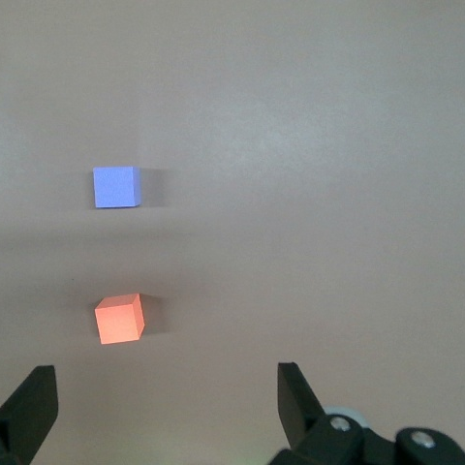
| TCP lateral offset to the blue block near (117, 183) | left: 9.7 centimetres |
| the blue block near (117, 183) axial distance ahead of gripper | 41.2 centimetres |
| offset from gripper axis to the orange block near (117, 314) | left: 10.3 centimetres and down: 11.7 centimetres |
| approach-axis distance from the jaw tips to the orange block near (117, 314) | 42.0 centimetres |
